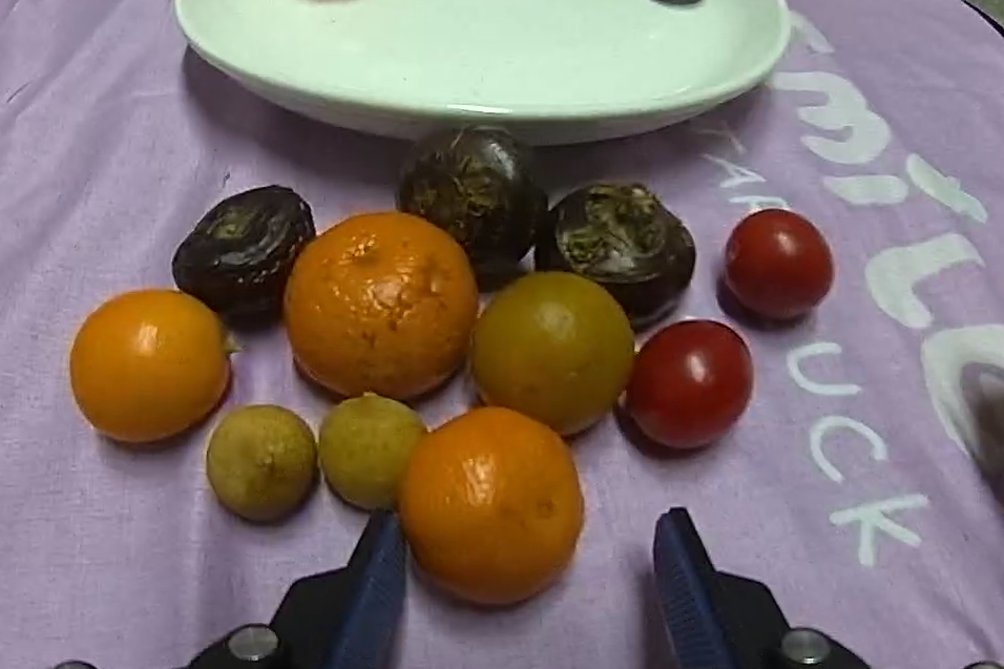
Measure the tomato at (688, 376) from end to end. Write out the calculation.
Physical span: about 2.9 cm
Endpoints: (688, 320), (688, 447)
Span in pixels = 447 - 320 = 127 px
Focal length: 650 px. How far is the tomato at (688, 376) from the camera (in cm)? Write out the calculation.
Distance = focal length * physical span / span in pixels = 650 * 2.9 / 127 = 14.8 cm
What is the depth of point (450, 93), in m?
0.213
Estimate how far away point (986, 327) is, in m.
0.186
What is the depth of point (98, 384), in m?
0.121
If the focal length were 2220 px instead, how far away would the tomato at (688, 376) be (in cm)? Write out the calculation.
Distance = focal length * physical span / span in pixels = 2220 * 2.9 / 127 = 50.7 cm
